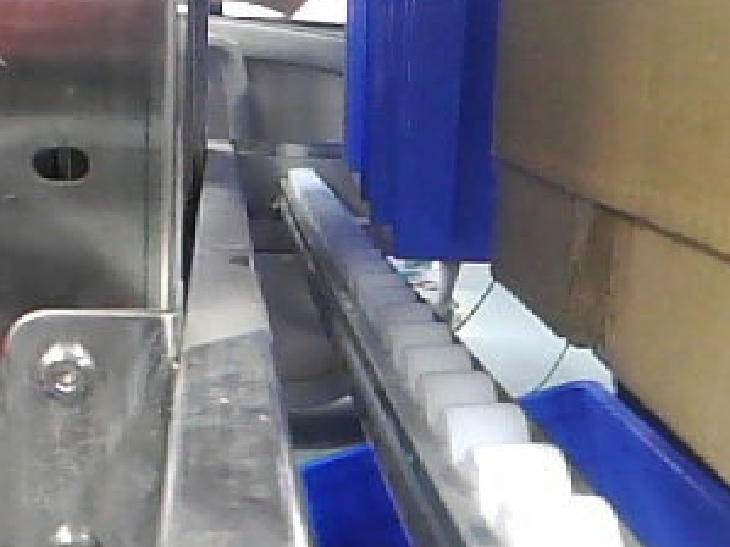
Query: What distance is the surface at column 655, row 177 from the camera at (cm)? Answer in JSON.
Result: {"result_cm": 33.1}
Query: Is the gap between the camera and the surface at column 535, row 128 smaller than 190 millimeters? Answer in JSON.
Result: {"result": false}
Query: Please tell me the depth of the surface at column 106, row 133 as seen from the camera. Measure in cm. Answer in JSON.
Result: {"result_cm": 26.1}
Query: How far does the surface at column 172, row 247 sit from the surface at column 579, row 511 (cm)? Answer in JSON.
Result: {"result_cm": 11.4}
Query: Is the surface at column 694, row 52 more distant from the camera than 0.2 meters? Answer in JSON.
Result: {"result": true}
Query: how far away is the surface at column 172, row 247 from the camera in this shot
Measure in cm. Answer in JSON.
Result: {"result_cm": 28.2}
